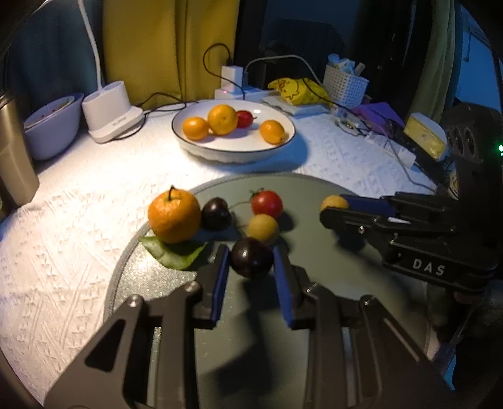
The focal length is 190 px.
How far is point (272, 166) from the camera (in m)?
0.239
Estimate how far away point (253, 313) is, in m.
0.121
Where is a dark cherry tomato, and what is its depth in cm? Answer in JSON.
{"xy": [251, 257], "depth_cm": 11.3}
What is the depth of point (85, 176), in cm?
18.4
